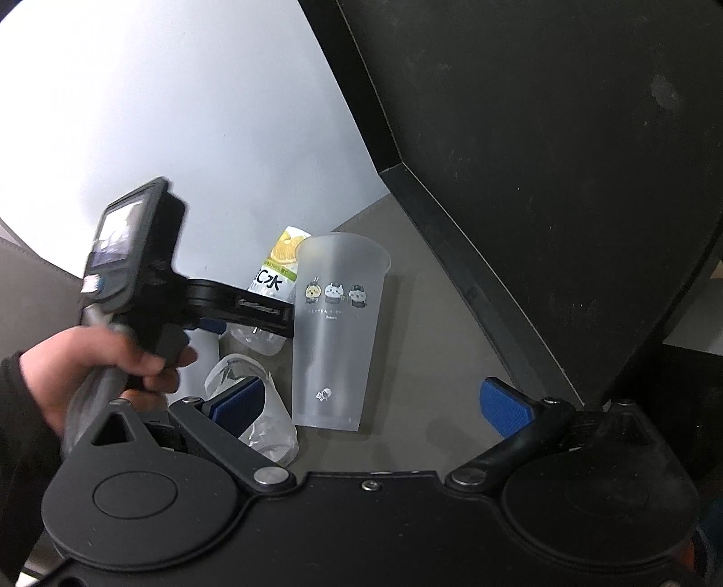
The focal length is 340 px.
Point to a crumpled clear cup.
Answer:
(265, 417)

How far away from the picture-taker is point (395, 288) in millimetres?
311

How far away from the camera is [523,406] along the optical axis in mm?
97

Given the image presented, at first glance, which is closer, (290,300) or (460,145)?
(460,145)

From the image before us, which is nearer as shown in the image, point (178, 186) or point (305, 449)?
point (305, 449)

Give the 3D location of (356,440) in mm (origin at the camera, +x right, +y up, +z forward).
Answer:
(-9, -97, 225)

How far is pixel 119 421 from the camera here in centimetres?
7.1

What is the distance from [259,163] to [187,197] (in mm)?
92

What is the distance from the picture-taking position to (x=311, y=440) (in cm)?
23.9

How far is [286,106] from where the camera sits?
28.6 cm

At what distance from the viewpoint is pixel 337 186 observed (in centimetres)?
35.8

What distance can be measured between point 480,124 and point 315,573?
18.8cm

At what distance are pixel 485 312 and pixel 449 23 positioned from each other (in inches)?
7.49

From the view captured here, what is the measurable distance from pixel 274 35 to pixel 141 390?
1.034ft

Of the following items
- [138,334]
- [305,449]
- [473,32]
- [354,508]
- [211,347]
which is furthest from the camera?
[211,347]

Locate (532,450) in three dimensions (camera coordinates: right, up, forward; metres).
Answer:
(0.037, -0.033, 0.065)

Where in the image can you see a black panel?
[542,180]

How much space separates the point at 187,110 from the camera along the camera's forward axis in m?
0.261

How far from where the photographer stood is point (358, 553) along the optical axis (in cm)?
3.9
